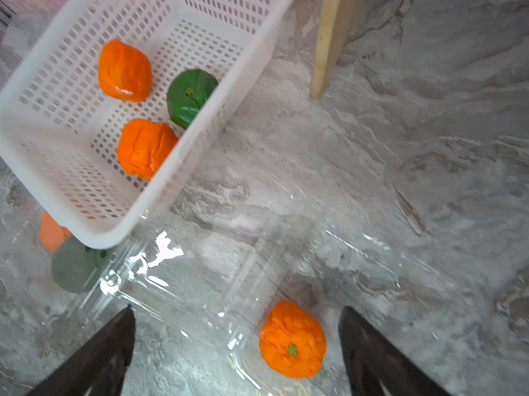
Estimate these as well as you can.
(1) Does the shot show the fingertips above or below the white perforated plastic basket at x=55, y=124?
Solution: below
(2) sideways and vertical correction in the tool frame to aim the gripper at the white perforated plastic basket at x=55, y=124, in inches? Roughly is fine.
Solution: left by 10 in, then up by 1 in
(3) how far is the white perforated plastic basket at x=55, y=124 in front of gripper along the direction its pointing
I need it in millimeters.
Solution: 270 mm
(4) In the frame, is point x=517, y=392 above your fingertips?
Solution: no
